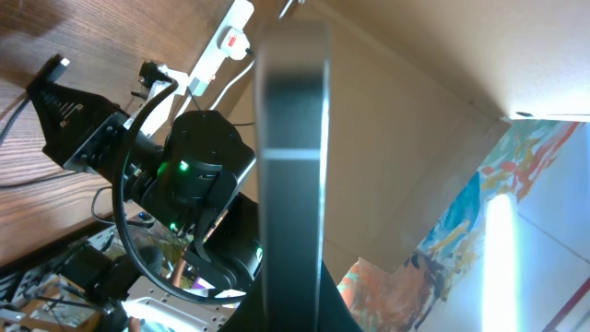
- the spot at (504,171) depth value: 9.1 feet.
- estimated depth of the spot at (366,294): 9.8 feet.
- farther object (the spot at (522,242) | the spot at (31,197)): The spot at (522,242).
- distance camera to the spot at (501,219): 8.4 feet.
- the spot at (18,209) depth: 1.2 feet.
- camera depth of the spot at (131,27): 1.2 feet.
